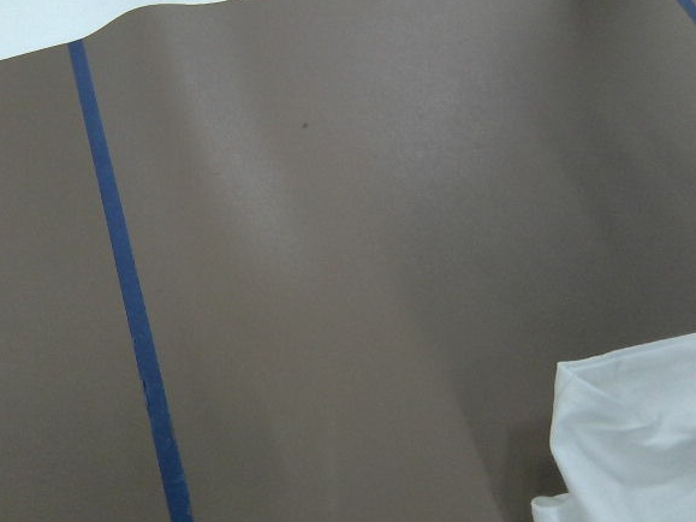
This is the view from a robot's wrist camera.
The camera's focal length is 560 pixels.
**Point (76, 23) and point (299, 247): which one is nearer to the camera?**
Point (299, 247) is nearer.

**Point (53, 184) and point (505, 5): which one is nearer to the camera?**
Point (53, 184) is nearer.

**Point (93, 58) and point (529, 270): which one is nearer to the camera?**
Point (529, 270) is nearer.

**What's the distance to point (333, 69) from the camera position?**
I'd estimate 36 cm.

